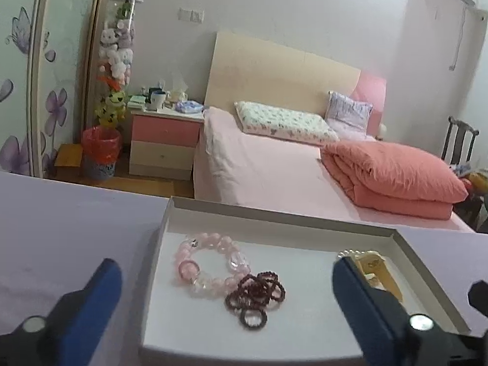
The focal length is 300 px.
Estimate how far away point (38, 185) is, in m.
0.366
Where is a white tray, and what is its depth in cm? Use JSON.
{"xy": [186, 332], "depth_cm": 22.9}
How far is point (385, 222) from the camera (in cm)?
118.6
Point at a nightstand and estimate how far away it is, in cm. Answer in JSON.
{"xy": [165, 137], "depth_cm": 192.8}
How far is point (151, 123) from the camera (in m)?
1.875
